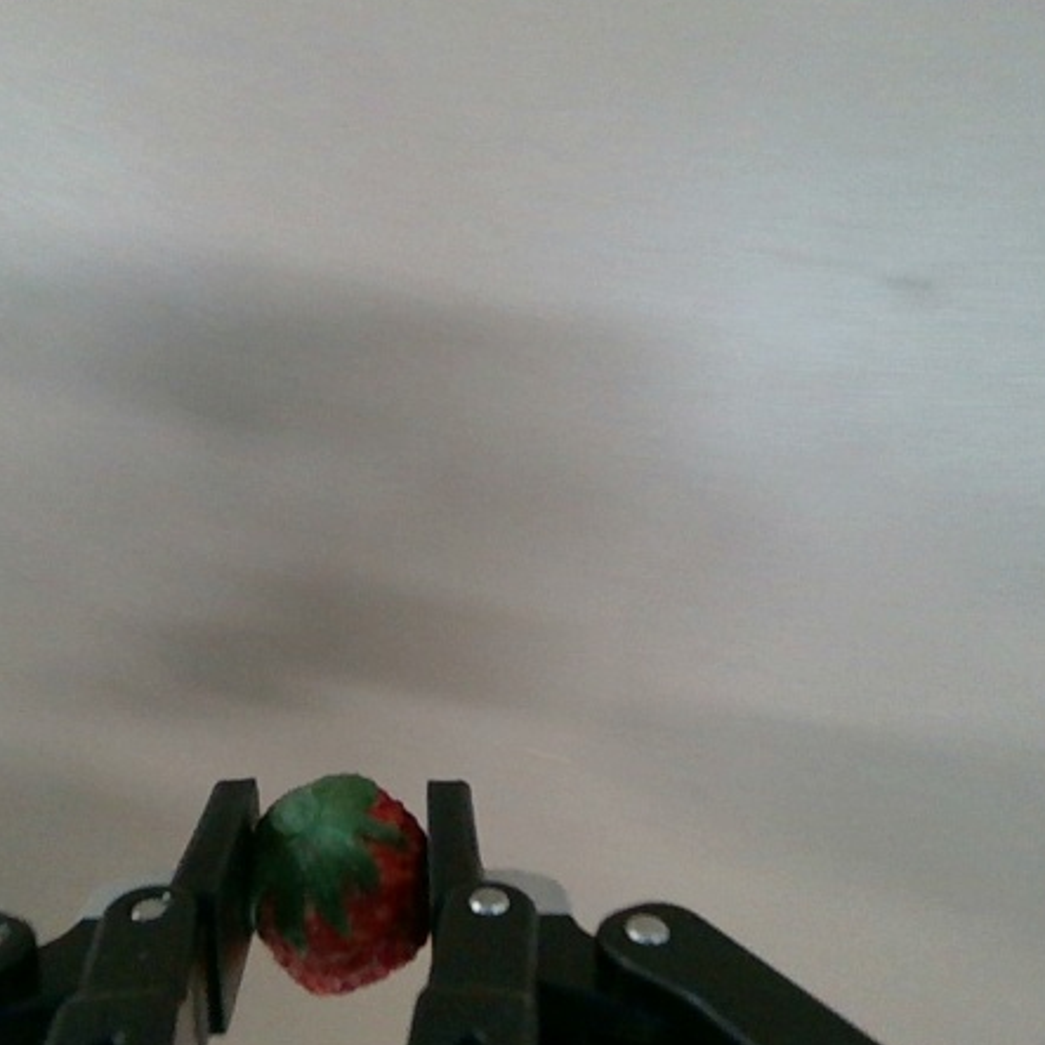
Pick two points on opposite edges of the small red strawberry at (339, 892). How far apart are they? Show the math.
Physical span ≈ 3.1 cm
Edges: (336, 777), (343, 991)
Apparent span = √((343 - 336)² + (991 - 777)²) = 214 px
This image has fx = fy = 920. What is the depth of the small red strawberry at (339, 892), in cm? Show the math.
Depth = focal length · physical span / apparent span = 920 · 3.1 / 214 = 13.3 cm
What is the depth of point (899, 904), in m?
0.243
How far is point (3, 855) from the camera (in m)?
0.295
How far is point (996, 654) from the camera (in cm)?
22.8
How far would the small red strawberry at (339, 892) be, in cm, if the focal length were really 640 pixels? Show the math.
Depth = focal length · physical span / apparent span = 640 · 3.1 / 214 = 9.3 cm
